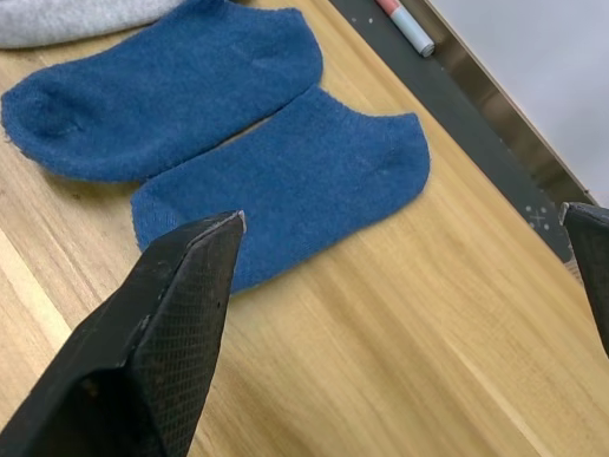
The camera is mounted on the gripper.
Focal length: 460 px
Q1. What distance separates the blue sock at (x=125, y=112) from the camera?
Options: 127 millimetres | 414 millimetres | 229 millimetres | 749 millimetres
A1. 229 millimetres

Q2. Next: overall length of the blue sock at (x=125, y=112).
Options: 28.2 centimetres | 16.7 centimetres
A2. 16.7 centimetres

